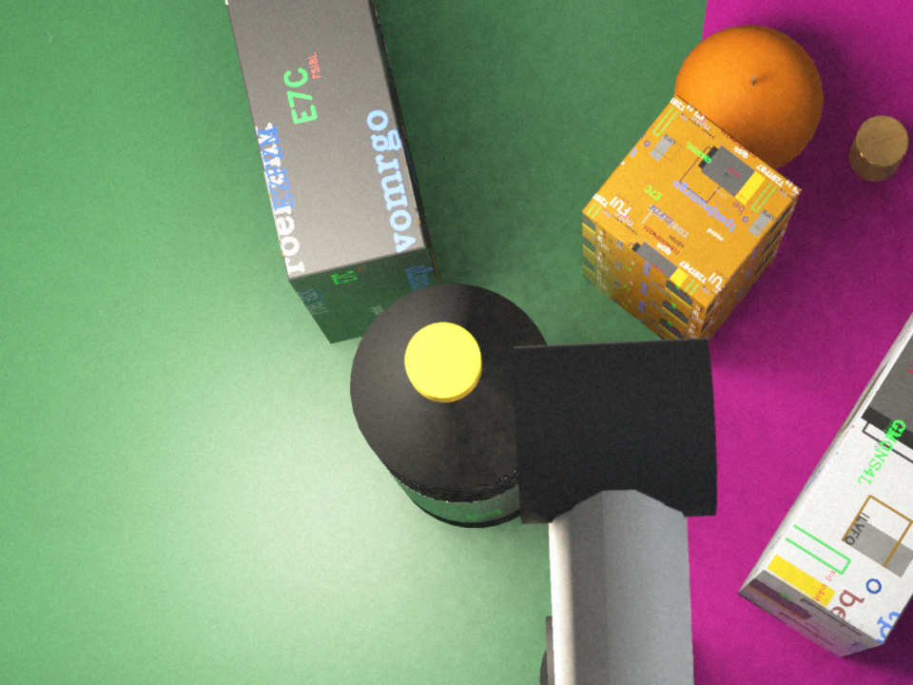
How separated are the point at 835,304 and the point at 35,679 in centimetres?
45.1

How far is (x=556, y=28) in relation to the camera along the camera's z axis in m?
1.415

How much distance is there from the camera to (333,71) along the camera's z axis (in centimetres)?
121.0

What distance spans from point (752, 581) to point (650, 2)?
0.334 m

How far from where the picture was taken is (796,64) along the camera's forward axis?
1342mm

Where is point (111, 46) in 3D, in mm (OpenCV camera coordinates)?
(-181, -156, 1425)

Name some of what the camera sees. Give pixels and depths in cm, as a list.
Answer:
- bottle [445, 400]: 108.4 cm

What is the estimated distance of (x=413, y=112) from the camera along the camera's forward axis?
141.2cm

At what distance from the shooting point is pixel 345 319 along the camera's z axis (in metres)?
1.332

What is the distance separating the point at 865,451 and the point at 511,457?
0.506ft

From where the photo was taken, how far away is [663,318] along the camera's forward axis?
4.340 ft

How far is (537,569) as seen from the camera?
137.5 centimetres

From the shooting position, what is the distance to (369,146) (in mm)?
1204

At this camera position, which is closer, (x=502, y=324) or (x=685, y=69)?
(x=502, y=324)

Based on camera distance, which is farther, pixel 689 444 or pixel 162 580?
pixel 162 580

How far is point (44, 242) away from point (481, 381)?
0.391 meters

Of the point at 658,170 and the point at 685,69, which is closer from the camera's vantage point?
the point at 658,170

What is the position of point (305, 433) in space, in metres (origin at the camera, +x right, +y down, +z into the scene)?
(-0.077, 0.047, 1.391)
